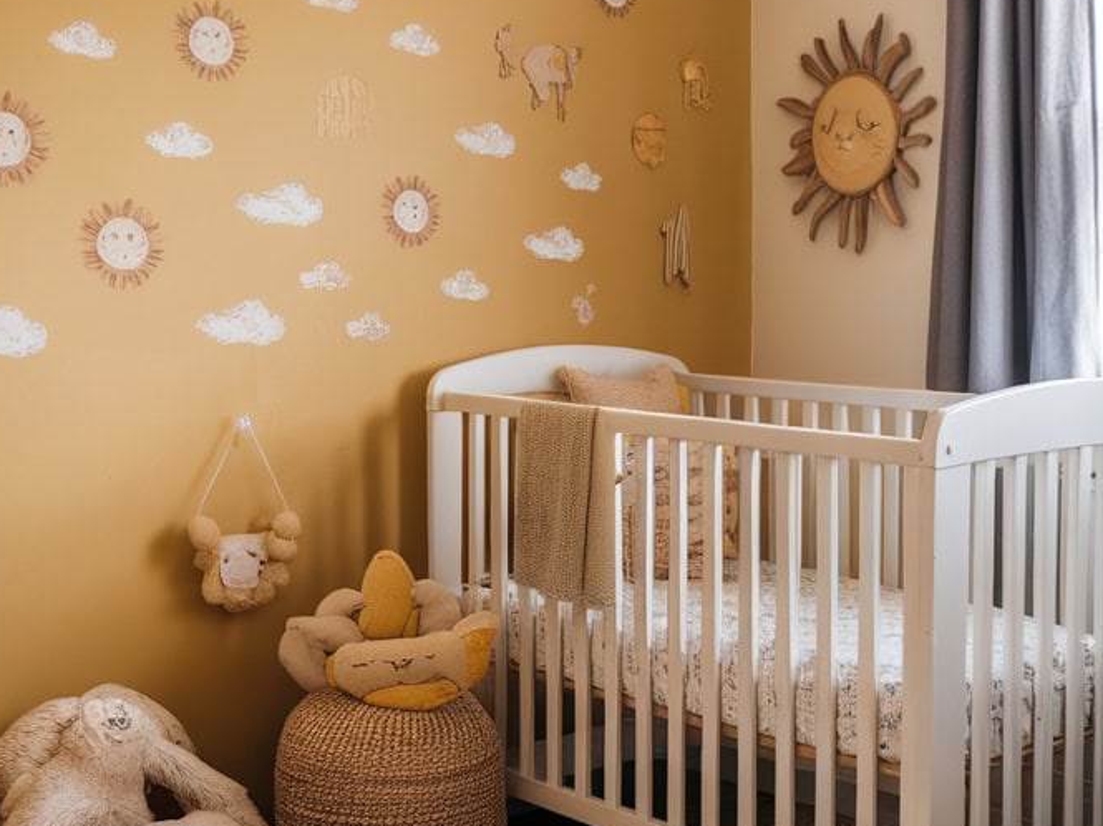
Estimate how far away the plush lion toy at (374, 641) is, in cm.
288.1
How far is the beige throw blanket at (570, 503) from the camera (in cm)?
282.4
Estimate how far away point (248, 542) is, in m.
3.02
